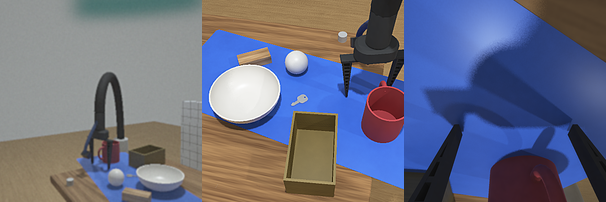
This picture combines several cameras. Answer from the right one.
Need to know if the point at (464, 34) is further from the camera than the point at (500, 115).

no

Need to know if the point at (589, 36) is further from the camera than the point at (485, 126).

no

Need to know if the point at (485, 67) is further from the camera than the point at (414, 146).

no

